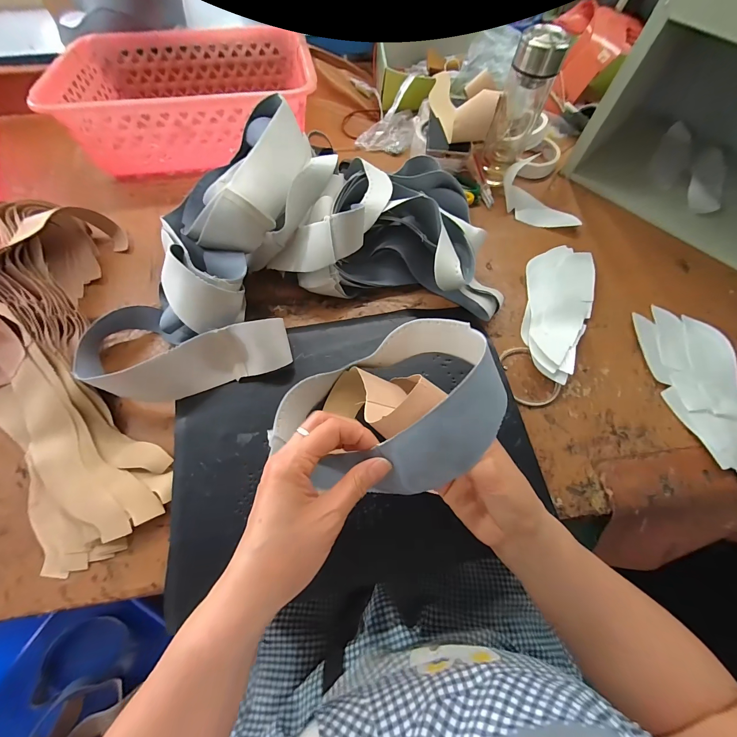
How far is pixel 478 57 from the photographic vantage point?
1.818ft

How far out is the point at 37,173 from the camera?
0.60 meters

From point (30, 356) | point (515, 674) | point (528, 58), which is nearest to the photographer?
point (515, 674)

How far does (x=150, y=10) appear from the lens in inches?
22.82

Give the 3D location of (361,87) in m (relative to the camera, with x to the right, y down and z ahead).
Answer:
(-0.015, -0.627, 0.713)

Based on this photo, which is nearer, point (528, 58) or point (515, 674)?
point (515, 674)

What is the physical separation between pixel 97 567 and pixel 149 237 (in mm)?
466

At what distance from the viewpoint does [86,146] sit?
53.8 centimetres

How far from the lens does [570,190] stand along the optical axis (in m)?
0.58

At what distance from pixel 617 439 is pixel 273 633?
48.5 cm

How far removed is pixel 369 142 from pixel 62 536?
0.77 meters

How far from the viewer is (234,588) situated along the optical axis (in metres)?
0.19

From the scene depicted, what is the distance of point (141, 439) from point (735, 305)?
866mm

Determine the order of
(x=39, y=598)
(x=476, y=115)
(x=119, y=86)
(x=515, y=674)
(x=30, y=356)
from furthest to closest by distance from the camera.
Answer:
(x=119, y=86) → (x=476, y=115) → (x=30, y=356) → (x=39, y=598) → (x=515, y=674)

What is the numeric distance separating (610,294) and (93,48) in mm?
1001

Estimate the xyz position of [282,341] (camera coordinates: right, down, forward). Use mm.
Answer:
(-108, -34, 401)

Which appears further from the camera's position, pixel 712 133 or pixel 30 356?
pixel 712 133

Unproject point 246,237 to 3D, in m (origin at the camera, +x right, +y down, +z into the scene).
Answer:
(-0.154, -0.166, 0.405)

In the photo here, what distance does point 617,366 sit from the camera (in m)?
0.45

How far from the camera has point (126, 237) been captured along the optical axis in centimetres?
50.6

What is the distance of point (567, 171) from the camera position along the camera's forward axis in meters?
0.59

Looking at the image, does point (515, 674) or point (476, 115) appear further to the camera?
point (476, 115)

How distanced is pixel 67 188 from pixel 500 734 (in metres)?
0.95
